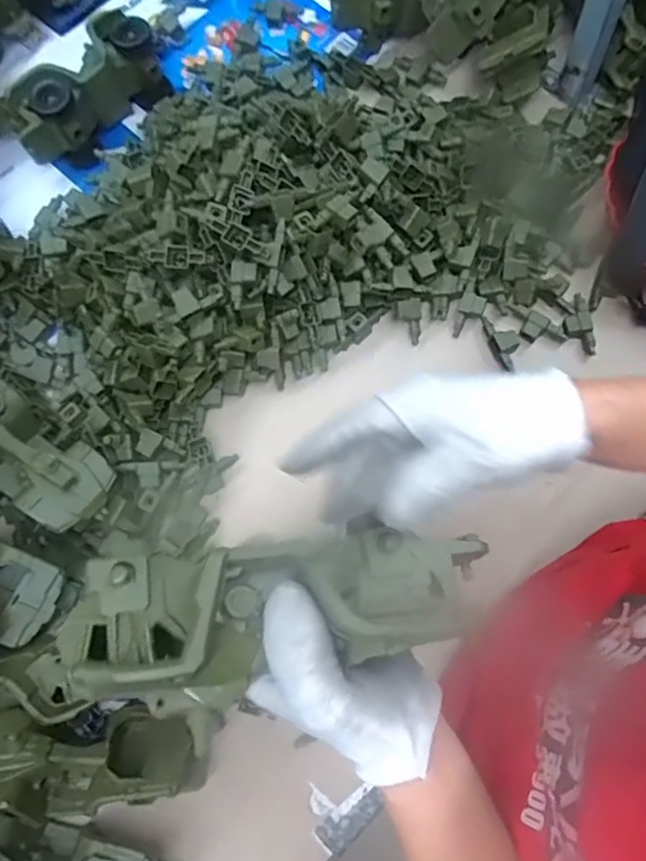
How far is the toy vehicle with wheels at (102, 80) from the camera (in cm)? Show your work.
Edges: (19, 131), (156, 43)
True span ≈ 18.3 cm
Apparent span = √((156 − 19)² + (131 − 43)²) = 163 px
Focal length ≈ 580 px
Depth = focal length × true span ÷ apparent span = 580 × 18.3 ÷ 163 = 65.1 cm
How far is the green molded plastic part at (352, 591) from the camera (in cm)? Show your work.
Edges: (57, 638), (461, 604)
True span ≈ 17.4 cm
Apparent span = √((461 − 57)² + (638 − 604)²) = 405 px
Depth = focal length × true span ÷ apparent span = 580 × 17.4 ÷ 405 = 24.9 cm
